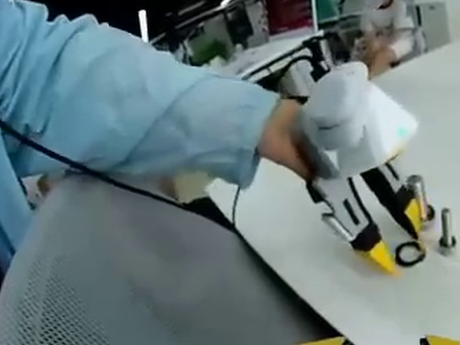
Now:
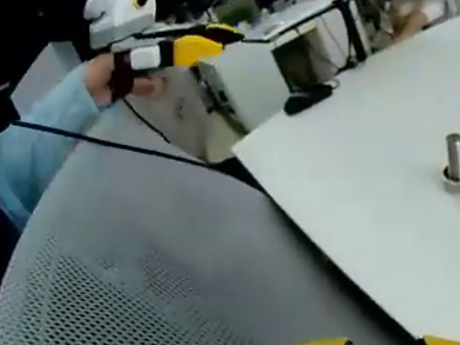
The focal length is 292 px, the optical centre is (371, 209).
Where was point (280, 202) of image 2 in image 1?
[251, 242]
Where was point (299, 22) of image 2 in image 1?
[271, 62]
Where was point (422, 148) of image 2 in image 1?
hidden
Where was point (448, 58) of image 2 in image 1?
[414, 97]
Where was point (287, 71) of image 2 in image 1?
hidden
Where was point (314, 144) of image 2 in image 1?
[284, 185]
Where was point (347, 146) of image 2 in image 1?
hidden
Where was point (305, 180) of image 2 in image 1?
[274, 221]
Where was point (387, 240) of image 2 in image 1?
[354, 280]
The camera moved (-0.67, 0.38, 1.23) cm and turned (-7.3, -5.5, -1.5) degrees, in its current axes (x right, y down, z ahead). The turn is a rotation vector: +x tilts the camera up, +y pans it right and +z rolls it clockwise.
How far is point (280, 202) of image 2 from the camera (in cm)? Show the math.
In image 1: (251, 242)
Lens distortion: too large to triangulate
Depth by eye ≈ 40.0 cm
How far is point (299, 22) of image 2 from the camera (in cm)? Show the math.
In image 1: (271, 62)
Lens distortion: too large to triangulate
Depth by eye ≈ 57.6 cm
